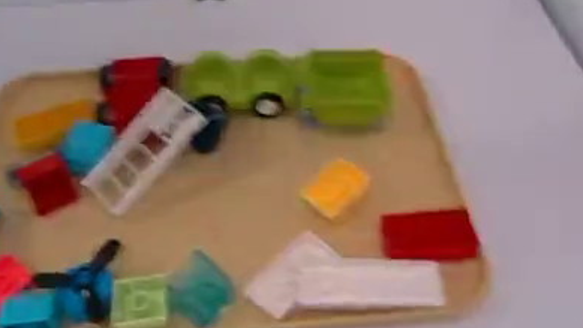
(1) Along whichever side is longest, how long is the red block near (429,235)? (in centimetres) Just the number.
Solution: 6.7
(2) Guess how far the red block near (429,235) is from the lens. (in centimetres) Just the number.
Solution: 40.9
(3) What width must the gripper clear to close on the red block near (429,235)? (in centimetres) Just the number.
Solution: 3.6
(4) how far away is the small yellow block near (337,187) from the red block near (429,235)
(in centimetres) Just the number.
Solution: 7.5
